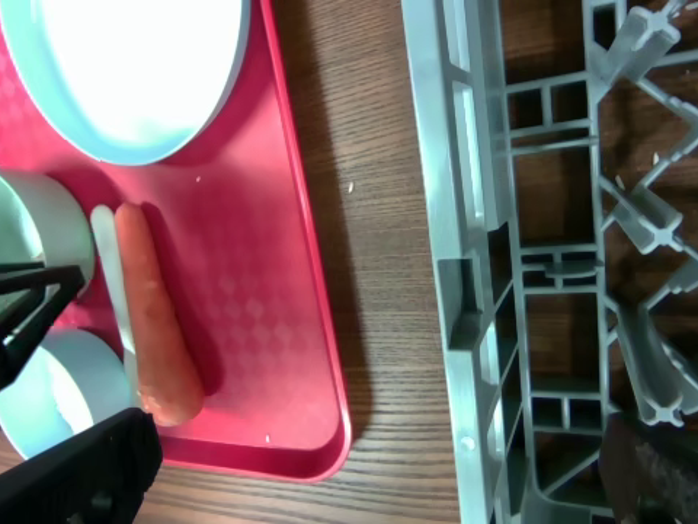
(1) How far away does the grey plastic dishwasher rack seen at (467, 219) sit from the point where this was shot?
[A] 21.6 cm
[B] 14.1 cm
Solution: B
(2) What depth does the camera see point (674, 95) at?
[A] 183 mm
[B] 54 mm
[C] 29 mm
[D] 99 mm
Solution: A
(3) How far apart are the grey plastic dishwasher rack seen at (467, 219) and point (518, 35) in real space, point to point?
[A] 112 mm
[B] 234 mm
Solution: A
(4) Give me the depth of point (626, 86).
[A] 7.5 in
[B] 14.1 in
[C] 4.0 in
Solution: A
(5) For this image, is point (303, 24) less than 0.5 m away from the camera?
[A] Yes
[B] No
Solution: A
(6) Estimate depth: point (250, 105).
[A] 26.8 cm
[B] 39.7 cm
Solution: A
